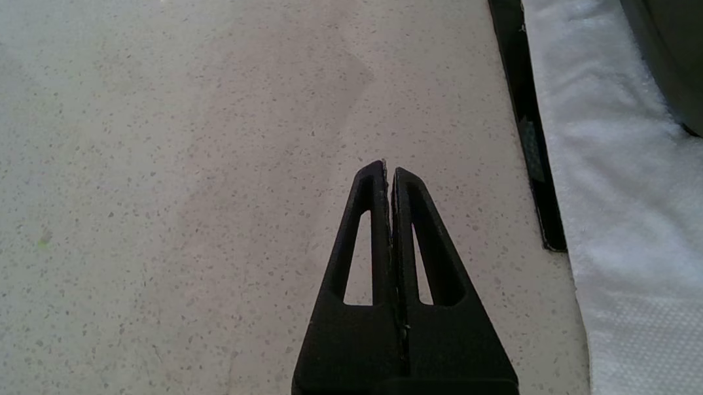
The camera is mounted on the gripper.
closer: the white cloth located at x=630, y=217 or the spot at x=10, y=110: white cloth located at x=630, y=217
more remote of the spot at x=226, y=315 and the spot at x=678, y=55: spot at x=678, y=55
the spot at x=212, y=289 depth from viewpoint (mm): 306
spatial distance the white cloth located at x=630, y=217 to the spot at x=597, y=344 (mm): 101
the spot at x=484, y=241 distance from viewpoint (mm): 321
